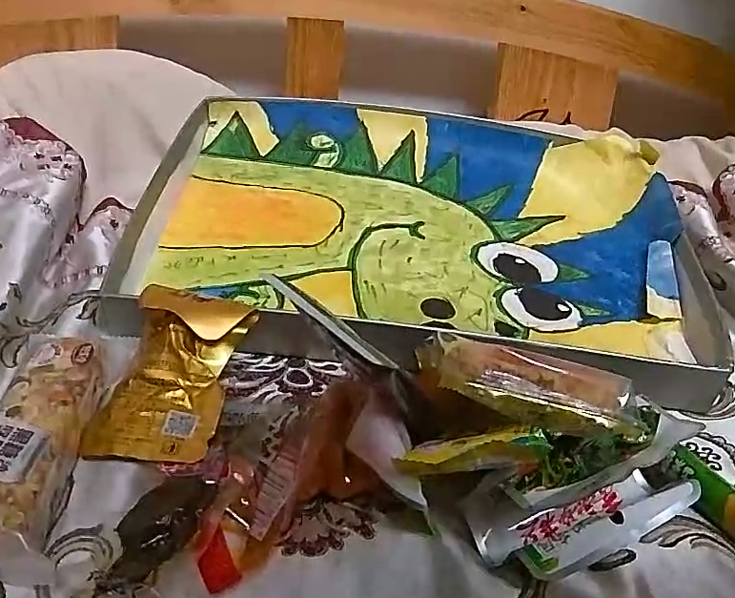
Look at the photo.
Operator: Along the viewing direction, how far away is the spot at (673,579) (centimeters)? Tell me briefly.
Robot: It's roughly 24.0 cm from the lens.
Operator: Along the viewing direction, how far away is the spot at (481,268) (centimeters)? Tell me briefly.
Robot: It's roughly 45.7 cm from the lens.
Operator: Along the viewing direction, how far away is the spot at (176,203) (centimeters)? Tell me briefly.
Robot: It's roughly 48.4 cm from the lens.
Operator: Along the viewing direction, how far away is the spot at (100,35) (centimeters)? Tell me briefly.
Robot: It's roughly 54.7 cm from the lens.
Operator: Along the viewing direction, how far away is the spot at (293,442) (centimeters)? Tell me briefly.
Robot: It's roughly 27.0 cm from the lens.
Operator: Along the viewing direction, how far away is the spot at (173,23) (centimeters)? Tell me briefly.
Robot: It's roughly 56.9 cm from the lens.
